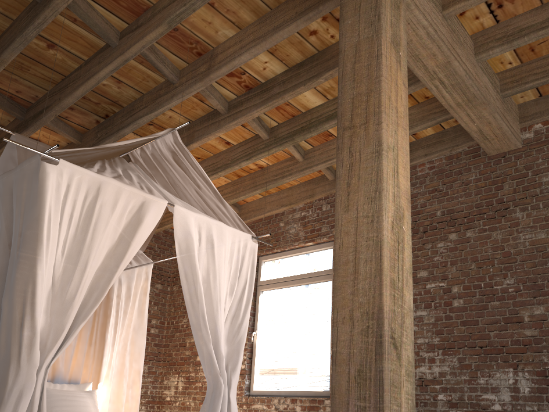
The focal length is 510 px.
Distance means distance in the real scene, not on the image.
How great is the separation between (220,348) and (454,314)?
232cm

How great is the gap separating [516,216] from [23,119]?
4.78 metres

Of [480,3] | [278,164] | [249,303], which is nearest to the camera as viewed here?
[480,3]

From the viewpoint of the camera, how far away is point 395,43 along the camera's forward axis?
292cm

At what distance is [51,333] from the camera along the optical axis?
2861 millimetres

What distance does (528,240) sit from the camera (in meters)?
4.46

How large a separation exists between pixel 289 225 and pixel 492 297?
9.05 feet

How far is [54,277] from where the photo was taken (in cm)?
297

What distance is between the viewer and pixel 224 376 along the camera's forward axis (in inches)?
144

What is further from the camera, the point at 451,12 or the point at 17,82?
the point at 17,82

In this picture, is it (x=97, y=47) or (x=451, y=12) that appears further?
(x=97, y=47)

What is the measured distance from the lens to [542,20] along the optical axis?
3746mm

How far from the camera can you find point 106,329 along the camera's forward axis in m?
5.47

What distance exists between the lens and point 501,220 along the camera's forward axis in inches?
185

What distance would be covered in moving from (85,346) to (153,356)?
7.02 feet

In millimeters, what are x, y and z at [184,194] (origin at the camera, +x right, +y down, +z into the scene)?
(-734, -91, 4245)

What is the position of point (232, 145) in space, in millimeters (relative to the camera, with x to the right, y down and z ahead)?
(-467, -659, 5756)

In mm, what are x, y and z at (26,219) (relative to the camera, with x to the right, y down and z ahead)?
(-1407, 80, 2976)

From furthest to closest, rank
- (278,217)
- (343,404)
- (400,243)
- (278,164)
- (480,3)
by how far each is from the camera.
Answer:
(278,217) → (278,164) → (480,3) → (400,243) → (343,404)

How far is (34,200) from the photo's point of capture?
297 centimetres

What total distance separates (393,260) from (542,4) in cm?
259

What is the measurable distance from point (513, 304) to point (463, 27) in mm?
2335

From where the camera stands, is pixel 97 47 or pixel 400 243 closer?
pixel 400 243
